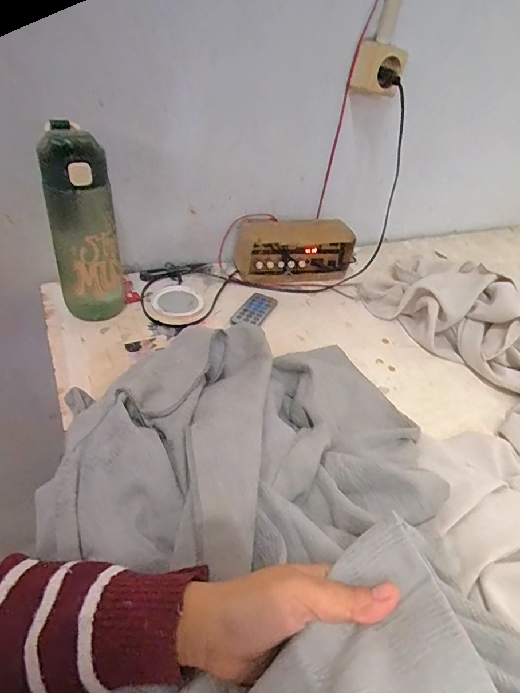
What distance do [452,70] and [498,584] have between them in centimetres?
68.8

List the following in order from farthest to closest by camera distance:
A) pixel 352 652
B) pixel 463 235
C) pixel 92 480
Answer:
1. pixel 463 235
2. pixel 92 480
3. pixel 352 652

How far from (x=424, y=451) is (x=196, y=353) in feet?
0.807

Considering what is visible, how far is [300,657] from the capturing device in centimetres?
21.9

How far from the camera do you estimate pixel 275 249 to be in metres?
0.655

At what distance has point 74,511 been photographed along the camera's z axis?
314 millimetres

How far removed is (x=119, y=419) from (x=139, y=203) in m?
0.371

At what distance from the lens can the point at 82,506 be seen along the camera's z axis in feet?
1.031

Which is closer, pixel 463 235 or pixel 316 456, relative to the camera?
pixel 316 456

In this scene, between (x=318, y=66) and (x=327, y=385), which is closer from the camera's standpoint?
(x=327, y=385)

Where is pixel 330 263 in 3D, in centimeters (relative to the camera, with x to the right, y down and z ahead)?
(11.7, -13.7, 69.4)

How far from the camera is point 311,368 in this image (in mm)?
471

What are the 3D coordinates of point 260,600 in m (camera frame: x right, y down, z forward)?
(0.000, 0.135, 0.224)

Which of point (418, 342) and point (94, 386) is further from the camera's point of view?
point (418, 342)

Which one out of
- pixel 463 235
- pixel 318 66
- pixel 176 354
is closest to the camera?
pixel 176 354

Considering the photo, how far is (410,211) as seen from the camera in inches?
32.37

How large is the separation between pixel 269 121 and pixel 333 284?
25.5 cm

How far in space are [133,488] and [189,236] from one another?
47.3cm

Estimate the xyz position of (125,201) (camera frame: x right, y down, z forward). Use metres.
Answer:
(-0.184, -0.198, 0.574)

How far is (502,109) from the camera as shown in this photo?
0.756 metres

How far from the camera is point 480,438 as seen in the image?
457 millimetres

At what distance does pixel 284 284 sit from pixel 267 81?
27.4 centimetres

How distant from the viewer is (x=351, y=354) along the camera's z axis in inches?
22.01
